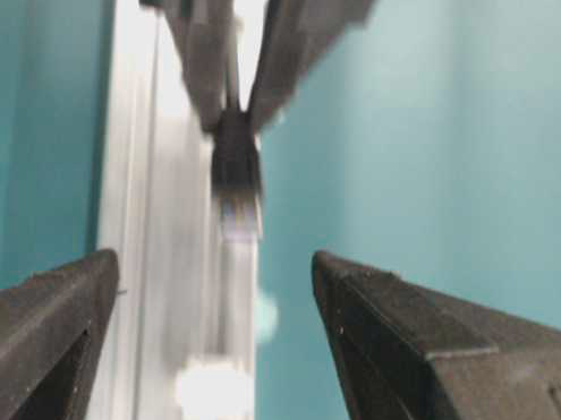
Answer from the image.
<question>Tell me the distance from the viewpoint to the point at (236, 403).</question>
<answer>approx. 249 millimetres</answer>
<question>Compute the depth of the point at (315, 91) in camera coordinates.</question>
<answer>approx. 316 millimetres</answer>
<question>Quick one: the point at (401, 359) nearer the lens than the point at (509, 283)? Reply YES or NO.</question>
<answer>YES</answer>
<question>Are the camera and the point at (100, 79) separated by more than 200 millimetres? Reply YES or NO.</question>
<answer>YES</answer>
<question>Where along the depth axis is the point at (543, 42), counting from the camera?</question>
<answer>approx. 334 millimetres</answer>
